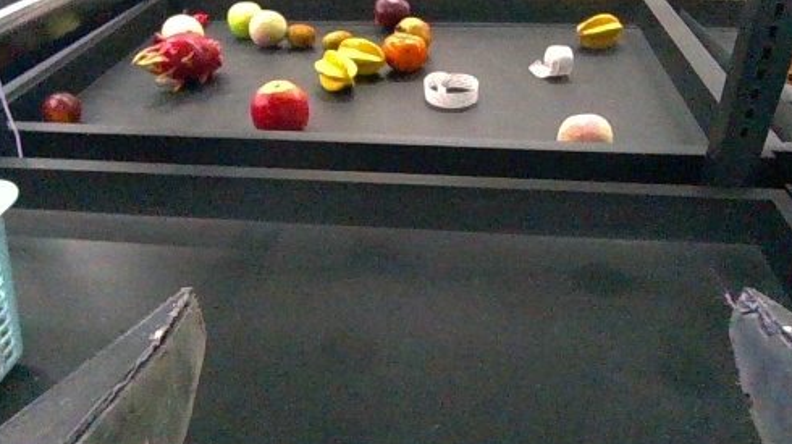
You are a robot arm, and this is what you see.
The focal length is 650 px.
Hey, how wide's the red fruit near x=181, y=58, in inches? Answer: 3.7 inches
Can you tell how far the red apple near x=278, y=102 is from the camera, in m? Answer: 1.038 meters
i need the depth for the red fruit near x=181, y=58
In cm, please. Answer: 121.0 centimeters
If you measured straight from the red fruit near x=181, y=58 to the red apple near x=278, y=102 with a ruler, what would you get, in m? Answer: 0.293 meters
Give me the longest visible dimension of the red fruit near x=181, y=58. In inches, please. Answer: 5.6 inches
